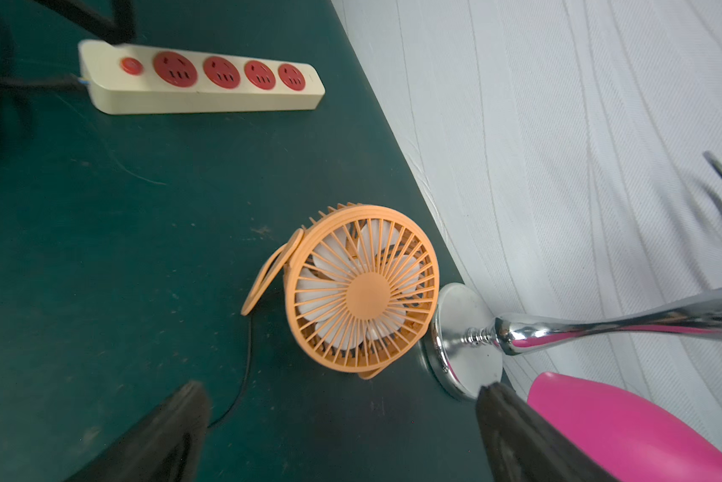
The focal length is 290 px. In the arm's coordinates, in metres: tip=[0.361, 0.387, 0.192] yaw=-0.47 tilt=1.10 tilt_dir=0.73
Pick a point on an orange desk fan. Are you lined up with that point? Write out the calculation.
Orange desk fan: at (358, 264)
Spot straight below the gripper: (205, 405)
Error right in the image: about 0.076 m
Error up in the image: about 0.096 m
Image right, in the arm's axes = (cos(yaw), sin(yaw)) = (cos(-0.47), sin(-0.47)) = (0.892, -0.453)
Image up, in the arm's axes = (-sin(yaw), cos(yaw)) = (0.453, 0.892)
Move = error right * image right + error up * image up = 0.076 * (0.892, -0.453) + 0.096 * (0.453, 0.892) = (0.111, 0.051) m
New position = tip + move = (0.361, 0.387) + (0.111, 0.051) = (0.472, 0.438) m
Distance to move = sqrt(0.111^2 + 0.051^2) = 0.122 m
Lined up (within 0.02 m)? 0.122 >= 0.02, so no
